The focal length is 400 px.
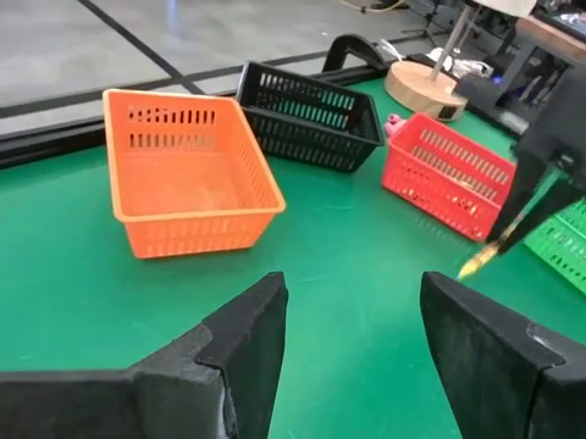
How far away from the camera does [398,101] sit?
614mm

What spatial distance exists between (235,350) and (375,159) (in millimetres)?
453

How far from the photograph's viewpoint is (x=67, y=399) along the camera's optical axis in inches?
1.45

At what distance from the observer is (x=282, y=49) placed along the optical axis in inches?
91.06

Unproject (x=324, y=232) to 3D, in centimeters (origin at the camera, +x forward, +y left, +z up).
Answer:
(37.9, -3.0, -1.2)

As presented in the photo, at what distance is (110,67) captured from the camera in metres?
1.746

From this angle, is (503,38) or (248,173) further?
(503,38)

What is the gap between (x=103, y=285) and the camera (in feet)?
0.923

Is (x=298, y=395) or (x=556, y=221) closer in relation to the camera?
(x=298, y=395)

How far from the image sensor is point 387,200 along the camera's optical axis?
44.0 centimetres

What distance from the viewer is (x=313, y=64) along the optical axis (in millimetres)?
2282

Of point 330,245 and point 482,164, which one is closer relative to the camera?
point 330,245

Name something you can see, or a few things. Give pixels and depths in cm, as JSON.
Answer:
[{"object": "orange slotted plastic basket", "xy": [188, 171], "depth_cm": 37.9}]

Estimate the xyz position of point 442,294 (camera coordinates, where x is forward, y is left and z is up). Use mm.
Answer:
(88, -34, -17)

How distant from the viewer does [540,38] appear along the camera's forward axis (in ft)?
4.989

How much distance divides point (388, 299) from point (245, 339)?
0.291m

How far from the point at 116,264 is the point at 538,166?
1.021ft

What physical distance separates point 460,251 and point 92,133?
37.8 cm
